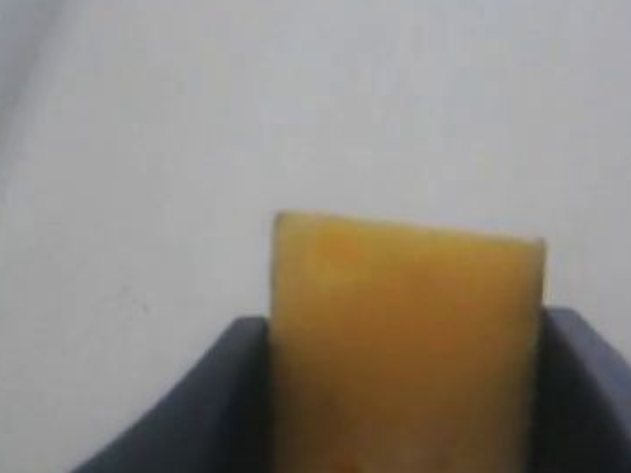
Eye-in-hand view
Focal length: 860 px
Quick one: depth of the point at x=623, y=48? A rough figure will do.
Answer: Approx. 27 cm.
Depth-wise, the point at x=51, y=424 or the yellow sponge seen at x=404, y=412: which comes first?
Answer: The yellow sponge seen at x=404, y=412.
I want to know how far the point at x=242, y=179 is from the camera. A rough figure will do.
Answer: Approx. 29 cm.
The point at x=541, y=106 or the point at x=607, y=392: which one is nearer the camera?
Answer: The point at x=607, y=392.
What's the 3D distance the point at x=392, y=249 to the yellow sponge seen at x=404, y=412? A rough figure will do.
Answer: Approx. 2 cm.
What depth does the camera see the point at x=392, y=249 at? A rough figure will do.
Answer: Approx. 10 cm.
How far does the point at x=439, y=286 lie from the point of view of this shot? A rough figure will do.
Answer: Approx. 10 cm.
